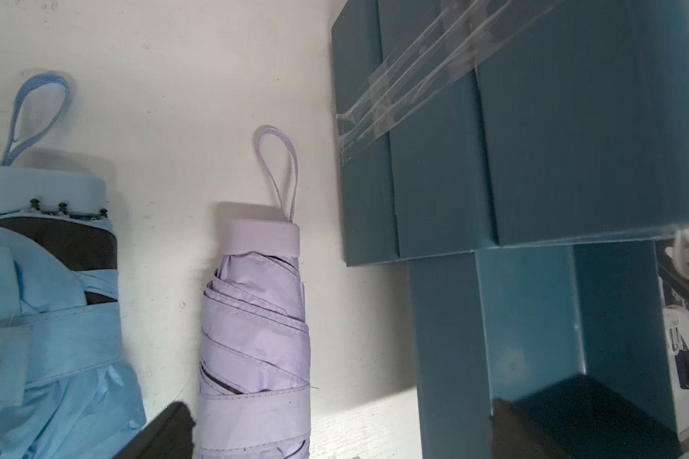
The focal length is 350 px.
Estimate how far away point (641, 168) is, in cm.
11.0
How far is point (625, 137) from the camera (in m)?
0.113
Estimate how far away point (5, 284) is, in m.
0.161
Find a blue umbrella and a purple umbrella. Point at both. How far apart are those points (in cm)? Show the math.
Blue umbrella: pixel (54, 413), depth ≈ 15.9 cm
Purple umbrella: pixel (253, 430), depth ≈ 20.8 cm
Offset in the image plane ≈ 8.5 cm
Depth offset = 20.8 - 15.9 = 4.9 cm
Distance = sqrt(offset in the image plane^2 + depth offset^2) = sqrt(8.5^2 + 4.9^2) = 9.8 cm
